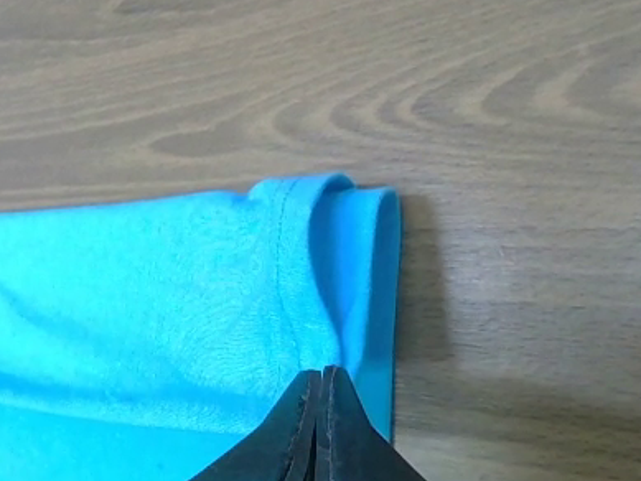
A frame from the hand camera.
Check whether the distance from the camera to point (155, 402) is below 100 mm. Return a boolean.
false

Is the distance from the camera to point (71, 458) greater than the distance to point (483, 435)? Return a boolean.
true

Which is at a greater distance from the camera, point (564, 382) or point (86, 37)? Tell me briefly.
I'd go with point (86, 37).

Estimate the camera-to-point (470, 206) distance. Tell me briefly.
Its depth is about 186 mm.

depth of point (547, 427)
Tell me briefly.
Around 166 mm.

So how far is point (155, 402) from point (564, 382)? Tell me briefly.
approx 139 mm

